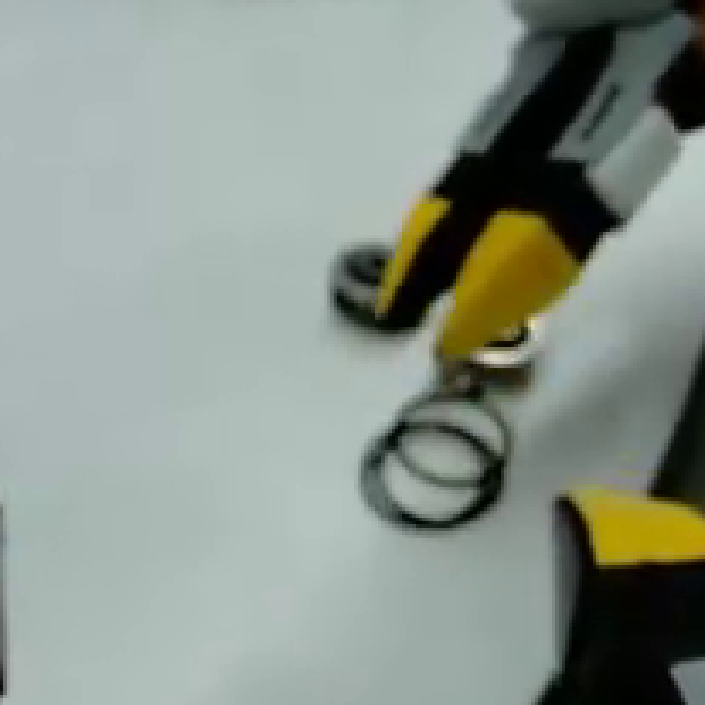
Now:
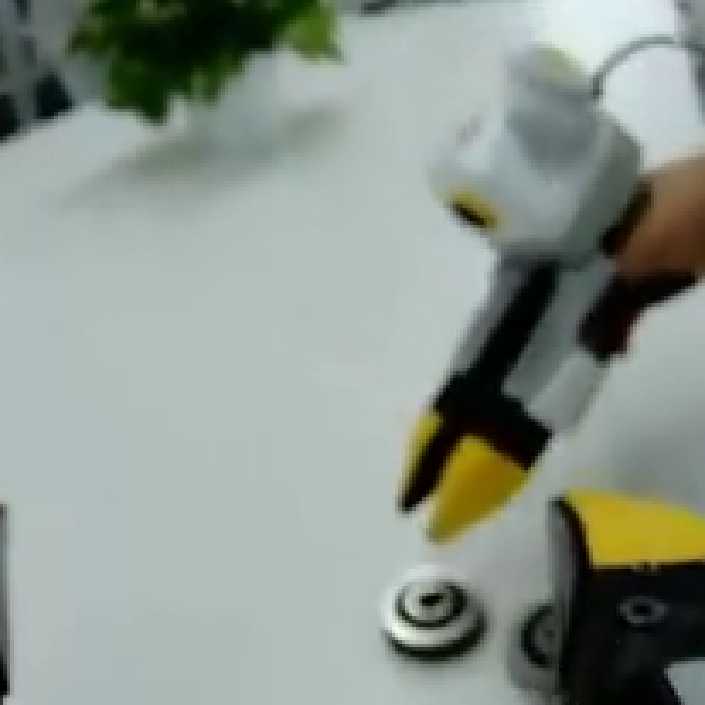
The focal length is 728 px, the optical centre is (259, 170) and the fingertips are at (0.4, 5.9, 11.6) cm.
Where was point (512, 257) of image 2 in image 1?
[551, 24]
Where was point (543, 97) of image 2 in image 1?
out of view
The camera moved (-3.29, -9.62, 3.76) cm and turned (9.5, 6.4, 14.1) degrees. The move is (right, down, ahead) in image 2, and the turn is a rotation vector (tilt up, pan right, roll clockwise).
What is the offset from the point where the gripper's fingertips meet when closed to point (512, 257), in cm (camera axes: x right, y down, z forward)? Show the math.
Match in image 1: (551, 24)
Lens distortion: too large to triangulate
Depth ≈ 31.8 cm
Right of the camera ≈ 11.6 cm
Down from the camera ≈ 4.0 cm
Offset = (right, down, depth) − fingertips = (11.6, 4.0, 31.8) − (0.4, 5.9, 11.6) = (11.2, -1.9, 20.2) cm
If I closed now, would that point be between the fingertips? no
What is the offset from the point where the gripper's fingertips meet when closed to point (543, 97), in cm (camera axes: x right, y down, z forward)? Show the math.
Match in image 1: out of view, so can't triangulate
Depth ≈ 25.9 cm
Right of the camera ≈ 10.7 cm
Down from the camera ≈ -2.8 cm
Offset = (right, down, depth) − fingertips = (10.7, -2.8, 25.9) − (0.4, 5.9, 11.6) = (10.3, -8.7, 14.3) cm
If I closed now, would that point be between the fingertips? no
